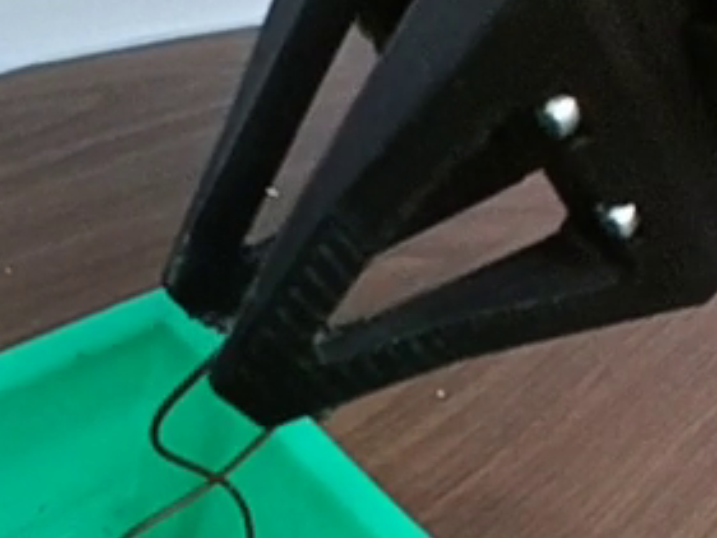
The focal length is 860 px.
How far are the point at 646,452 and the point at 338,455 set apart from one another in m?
0.20

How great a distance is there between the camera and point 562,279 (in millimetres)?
130

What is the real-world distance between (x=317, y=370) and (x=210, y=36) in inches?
17.80

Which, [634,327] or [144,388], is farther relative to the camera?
[634,327]

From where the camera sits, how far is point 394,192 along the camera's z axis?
4.40 inches

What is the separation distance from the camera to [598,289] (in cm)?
12.7

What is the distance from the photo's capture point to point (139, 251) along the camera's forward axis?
13.84 inches

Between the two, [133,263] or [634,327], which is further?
[634,327]

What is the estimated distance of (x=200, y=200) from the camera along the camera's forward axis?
145 mm

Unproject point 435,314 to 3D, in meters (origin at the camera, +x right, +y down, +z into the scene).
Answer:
(0.012, 0.007, 0.131)

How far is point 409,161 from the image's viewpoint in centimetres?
10.9

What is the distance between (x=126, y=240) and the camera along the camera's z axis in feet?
1.16

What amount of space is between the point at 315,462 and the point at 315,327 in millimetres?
73

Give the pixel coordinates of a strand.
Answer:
(215, 475)

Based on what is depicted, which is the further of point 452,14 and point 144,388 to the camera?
point 144,388

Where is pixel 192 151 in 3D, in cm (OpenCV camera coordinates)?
(-8.2, -6.0, 42.4)

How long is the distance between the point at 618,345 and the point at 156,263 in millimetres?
216

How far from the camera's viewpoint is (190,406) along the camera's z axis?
21.2cm
